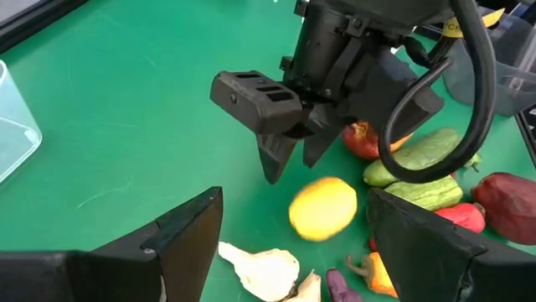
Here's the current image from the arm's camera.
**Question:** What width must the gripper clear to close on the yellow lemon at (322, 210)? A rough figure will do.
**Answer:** ~6 cm

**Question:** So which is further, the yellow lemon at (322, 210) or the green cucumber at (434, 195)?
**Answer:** the green cucumber

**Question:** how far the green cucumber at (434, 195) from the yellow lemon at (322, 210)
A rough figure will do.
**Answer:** ~13 cm

